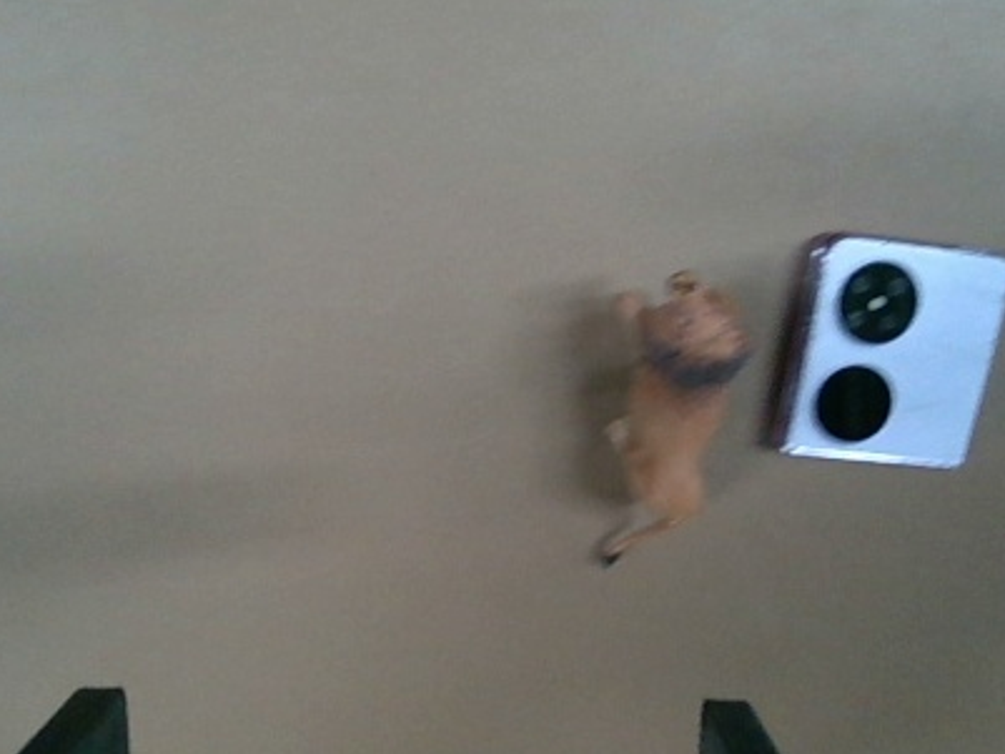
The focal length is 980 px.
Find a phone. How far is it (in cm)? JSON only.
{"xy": [895, 326], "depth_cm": 35.3}
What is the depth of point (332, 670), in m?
0.404
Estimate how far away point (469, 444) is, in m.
0.379
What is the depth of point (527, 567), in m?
0.395
